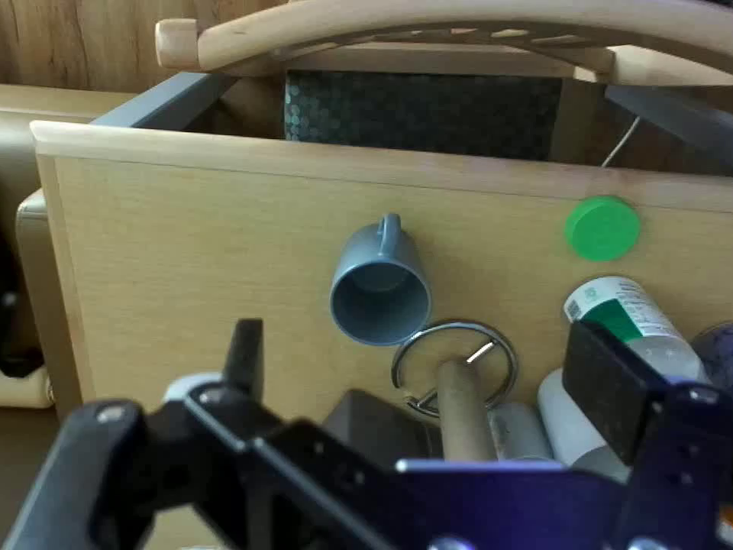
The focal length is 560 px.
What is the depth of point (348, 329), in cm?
50.1
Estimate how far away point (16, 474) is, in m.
0.947
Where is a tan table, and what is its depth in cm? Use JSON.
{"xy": [196, 253], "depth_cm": 57.3}
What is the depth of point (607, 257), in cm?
52.2
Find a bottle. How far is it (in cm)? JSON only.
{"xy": [621, 302], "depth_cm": 49.8}
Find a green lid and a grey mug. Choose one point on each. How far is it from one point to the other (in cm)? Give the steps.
Green lid: pixel (602, 228), depth ≈ 50.8 cm
Grey mug: pixel (380, 290), depth ≈ 56.1 cm
Gap in the image plane ≈ 20.3 cm
Depth gap = 56.1 − 50.8 = 5.3 cm
Distance = √(gap in the image plane² + depth gap²) = √(20.3² + 5.3²) = 21.0 cm
